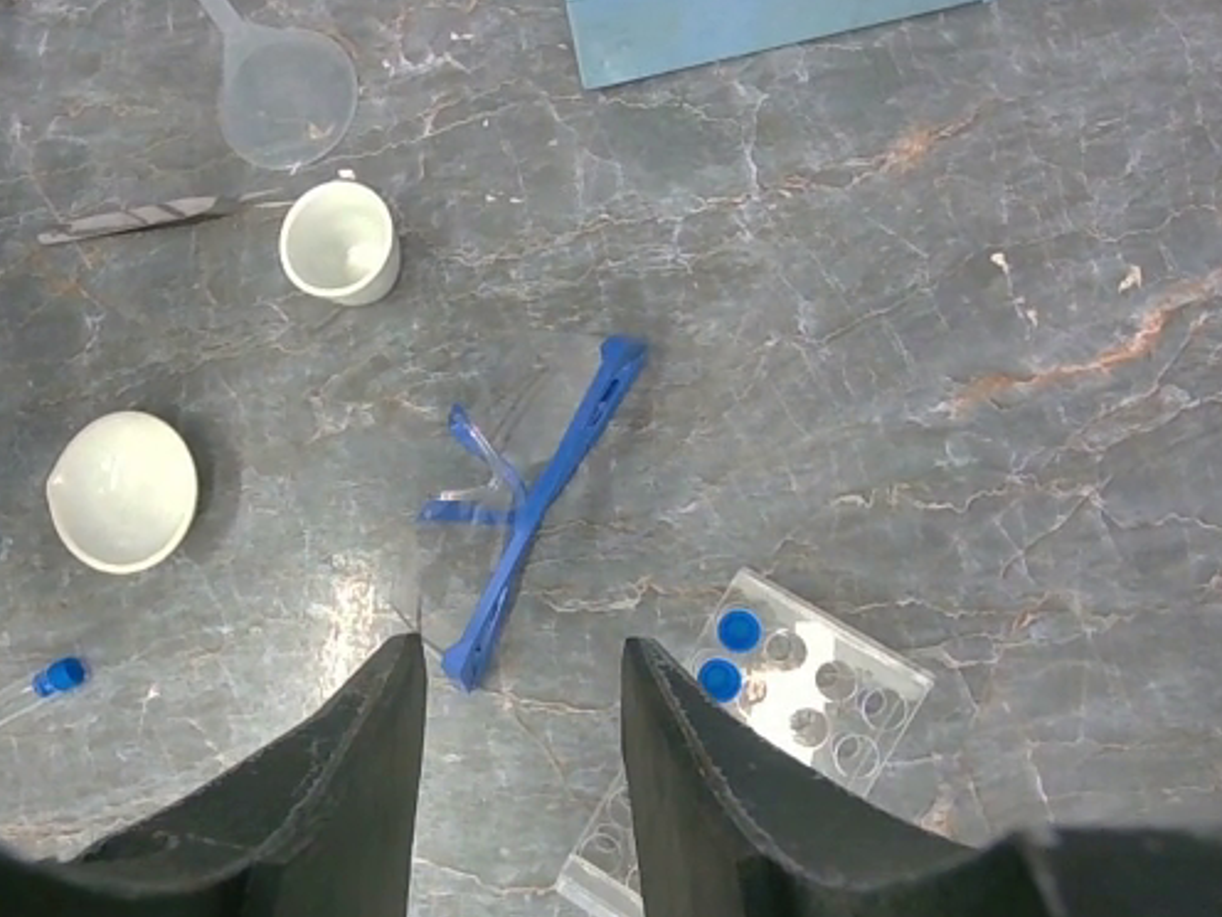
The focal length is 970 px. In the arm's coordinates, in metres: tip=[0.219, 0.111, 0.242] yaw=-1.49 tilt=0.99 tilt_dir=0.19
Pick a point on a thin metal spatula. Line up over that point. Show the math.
Thin metal spatula: pixel (190, 210)
Spot straight below the gripper: (627, 642)
Error right in the image ≈ -0.186 m
Error up in the image ≈ 0.187 m
Image right, in the arm's axes = (cos(yaw), sin(yaw)) = (cos(-1.49), sin(-1.49)) = (0.081, -0.997)
Image up, in the arm's axes = (-sin(yaw), cos(yaw)) = (0.997, 0.081)
Move = error right × image right + error up × image up = -0.186 × (0.081, -0.997) + 0.187 × (0.997, 0.081) = (0.171, 0.201) m
New position = tip + move = (0.219, 0.111) + (0.171, 0.201) = (0.390, 0.312) m
Length of the move = √(0.171² + 0.201²) = 0.264 m
Lined up already (within 0.02 m)? 0.264 ≥ 0.02, so no
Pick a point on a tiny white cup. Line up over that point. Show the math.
Tiny white cup: pixel (338, 250)
Spot straight below the gripper: (627, 642)
Error right in the image ≈ -0.111 m
Error up in the image ≈ 0.156 m
Image right, in the arm's axes = (cos(yaw), sin(yaw)) = (cos(-1.49), sin(-1.49)) = (0.081, -0.997)
Image up, in the arm's axes = (-sin(yaw), cos(yaw)) = (0.997, 0.081)
Move = error right × image right + error up × image up = -0.111 × (0.081, -0.997) + 0.156 × (0.997, 0.081) = (0.147, 0.123) m
New position = tip + move = (0.219, 0.111) + (0.147, 0.123) = (0.366, 0.234) m
Length of the move = √(0.147² + 0.123²) = 0.192 m
Lined up already (within 0.02 m)? 0.192 ≥ 0.02, so no
